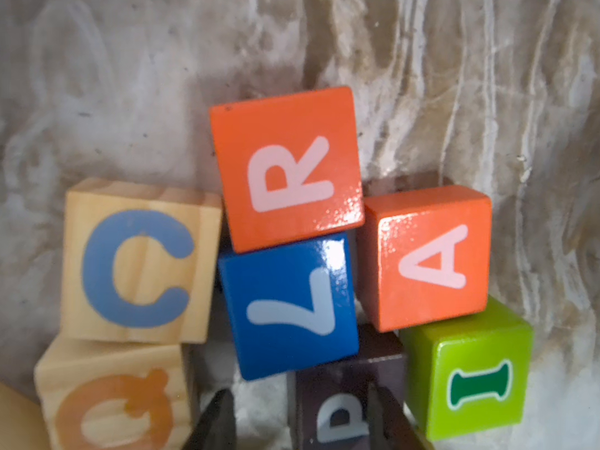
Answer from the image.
What's the lateral misalignment of the dark block at <329, 387> relative to the jaws? A rough figure will do. Reply in plain English.
Probably 6 millimeters to the right.

What tool-frame translation puts the tip on the blue block at <288, 285>? A rough figure will do. Reply in plain English.
Estimate: 4 millimeters to the left, 33 millimeters up and 4 millimeters forward.

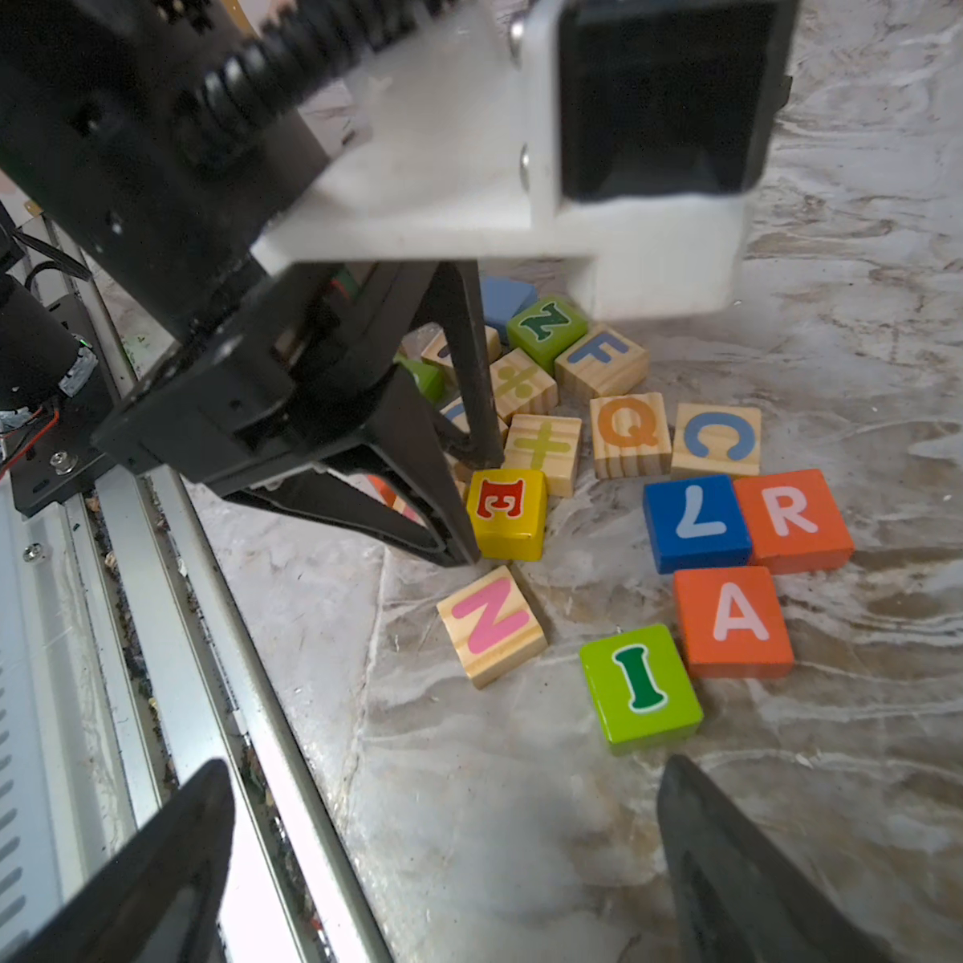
What's the lateral misalignment of the blue block at <696, 523> relative to the jaws? A rough figure will do. Reply in plain English.
Probably 87 millimeters to the right.

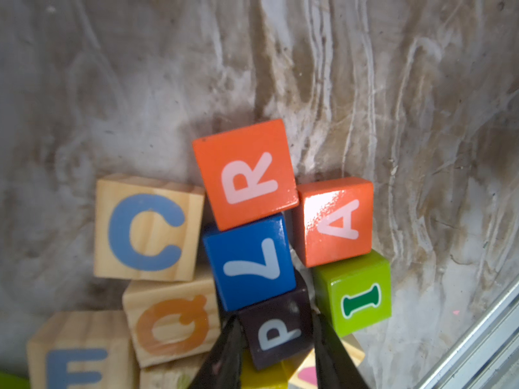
What's the lateral misalignment of the blue block at <248, 253> relative to the jaws? A rough figure will do. Reply in plain English.
Probably 12 millimeters to the left.

